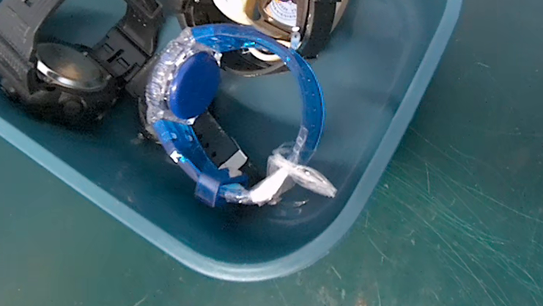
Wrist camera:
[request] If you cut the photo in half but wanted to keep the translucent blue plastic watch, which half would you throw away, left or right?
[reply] Right
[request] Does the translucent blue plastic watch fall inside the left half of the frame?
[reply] Yes
